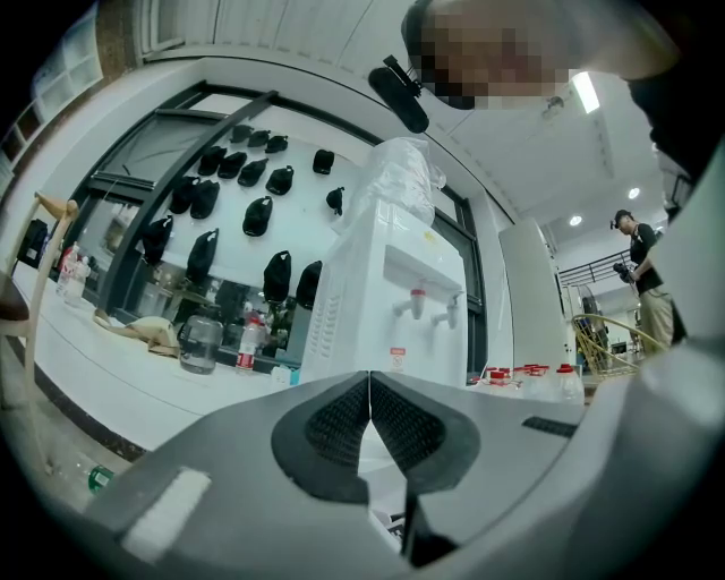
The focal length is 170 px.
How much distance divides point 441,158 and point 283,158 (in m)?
1.643

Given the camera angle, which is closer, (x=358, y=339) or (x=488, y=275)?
(x=358, y=339)

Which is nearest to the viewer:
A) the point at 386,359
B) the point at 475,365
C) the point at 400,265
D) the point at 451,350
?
the point at 386,359

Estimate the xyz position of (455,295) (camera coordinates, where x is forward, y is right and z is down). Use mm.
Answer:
(321, 184, 14)

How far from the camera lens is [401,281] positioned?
0.318m

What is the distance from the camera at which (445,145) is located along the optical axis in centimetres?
149.5

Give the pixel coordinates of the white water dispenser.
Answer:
[390, 306]

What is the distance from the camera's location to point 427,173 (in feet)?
1.787

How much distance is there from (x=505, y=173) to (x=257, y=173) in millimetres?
2881

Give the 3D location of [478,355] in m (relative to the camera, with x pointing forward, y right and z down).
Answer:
(1.379, 1.074, 0.633)

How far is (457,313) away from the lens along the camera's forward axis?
0.315 meters

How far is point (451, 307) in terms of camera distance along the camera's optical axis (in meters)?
0.317

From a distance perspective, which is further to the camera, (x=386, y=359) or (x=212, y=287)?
(x=212, y=287)

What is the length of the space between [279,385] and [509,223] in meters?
3.287

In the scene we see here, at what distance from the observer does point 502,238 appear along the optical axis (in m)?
1.475

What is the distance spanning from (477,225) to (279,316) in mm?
2228

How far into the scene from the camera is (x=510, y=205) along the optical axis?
2133 mm

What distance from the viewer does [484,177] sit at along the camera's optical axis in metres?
1.807
